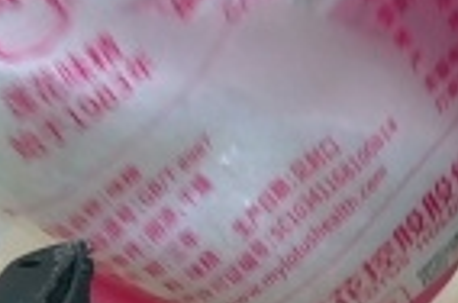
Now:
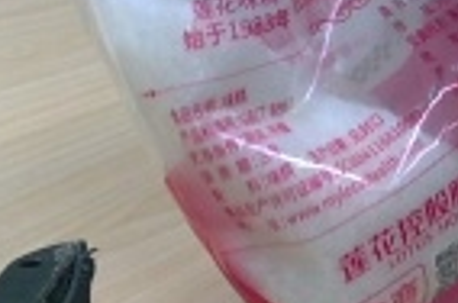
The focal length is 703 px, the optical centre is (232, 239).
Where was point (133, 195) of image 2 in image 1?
hidden
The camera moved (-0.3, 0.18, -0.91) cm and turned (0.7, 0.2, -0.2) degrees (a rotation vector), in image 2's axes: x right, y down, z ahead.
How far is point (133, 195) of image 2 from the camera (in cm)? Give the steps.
In image 1: hidden, so can't triangulate
Estimated depth ≈ 28.8 cm
